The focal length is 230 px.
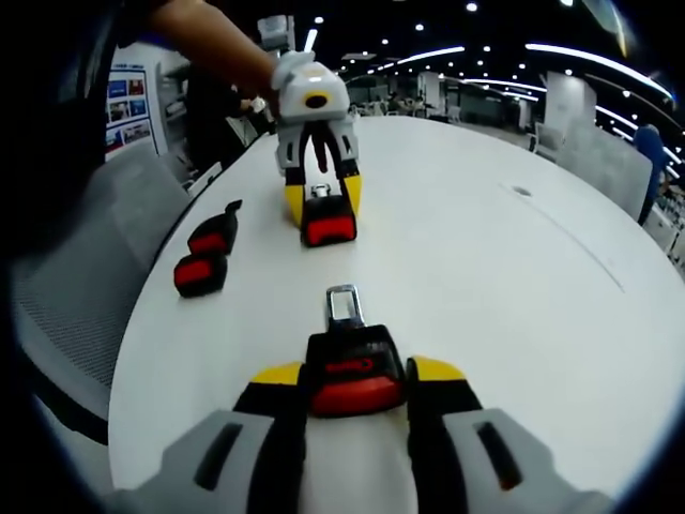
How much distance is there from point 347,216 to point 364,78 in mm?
6729

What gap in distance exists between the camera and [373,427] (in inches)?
3.77

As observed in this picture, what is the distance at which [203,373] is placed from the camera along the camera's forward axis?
0.395ft

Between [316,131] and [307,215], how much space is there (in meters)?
0.126

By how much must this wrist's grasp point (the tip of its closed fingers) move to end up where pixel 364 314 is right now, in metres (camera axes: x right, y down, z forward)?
(0.006, -0.025, 0.030)

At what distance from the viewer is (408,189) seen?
31.7 centimetres

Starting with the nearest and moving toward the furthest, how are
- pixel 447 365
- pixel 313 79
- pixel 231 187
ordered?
pixel 447 365
pixel 313 79
pixel 231 187

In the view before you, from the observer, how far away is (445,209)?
0.264m

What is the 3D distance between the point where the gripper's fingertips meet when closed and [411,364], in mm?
38

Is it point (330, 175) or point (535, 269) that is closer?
point (535, 269)

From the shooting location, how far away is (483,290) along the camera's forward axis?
0.160 metres

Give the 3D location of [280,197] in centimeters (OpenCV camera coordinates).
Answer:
(-10.6, -10.1, 32.8)

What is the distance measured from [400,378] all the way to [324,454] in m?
0.059

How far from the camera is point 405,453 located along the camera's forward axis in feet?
0.269

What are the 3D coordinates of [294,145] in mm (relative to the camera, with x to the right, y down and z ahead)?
(-63, -135, 229)

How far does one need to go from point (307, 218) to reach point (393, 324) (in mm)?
127

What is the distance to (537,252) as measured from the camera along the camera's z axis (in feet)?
0.616

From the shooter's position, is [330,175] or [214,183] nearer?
[330,175]

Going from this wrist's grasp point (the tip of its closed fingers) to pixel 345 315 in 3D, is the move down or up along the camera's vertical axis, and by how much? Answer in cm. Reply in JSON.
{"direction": "up", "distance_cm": 2.6}

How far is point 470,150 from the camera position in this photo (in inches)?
21.27

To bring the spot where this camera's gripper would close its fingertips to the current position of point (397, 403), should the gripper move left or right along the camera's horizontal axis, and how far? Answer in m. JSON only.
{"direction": "right", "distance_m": 0.019}

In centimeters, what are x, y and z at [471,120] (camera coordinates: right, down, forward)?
(309.6, -361.3, 428.3)

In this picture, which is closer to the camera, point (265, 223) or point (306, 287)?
point (306, 287)

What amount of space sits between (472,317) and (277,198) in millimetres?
304

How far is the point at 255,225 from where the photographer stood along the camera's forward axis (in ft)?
0.881

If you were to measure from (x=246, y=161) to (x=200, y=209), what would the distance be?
347mm

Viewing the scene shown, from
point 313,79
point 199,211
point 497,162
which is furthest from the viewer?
point 497,162
